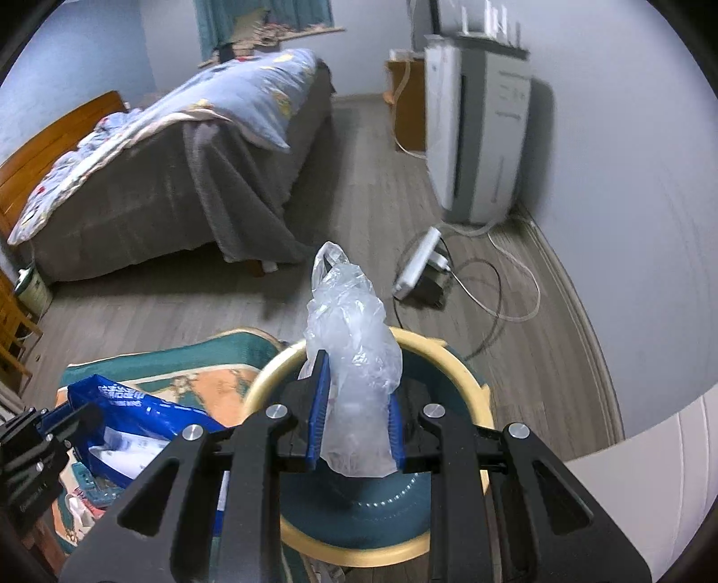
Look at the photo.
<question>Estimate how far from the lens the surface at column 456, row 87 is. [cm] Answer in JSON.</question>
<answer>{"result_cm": 52}</answer>
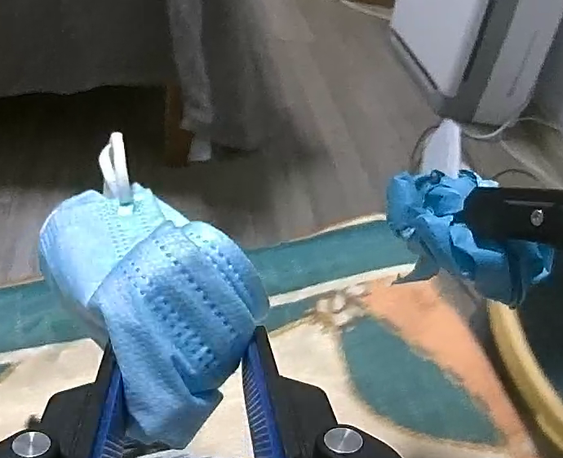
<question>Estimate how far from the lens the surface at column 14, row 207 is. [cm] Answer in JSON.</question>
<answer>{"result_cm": 64}</answer>
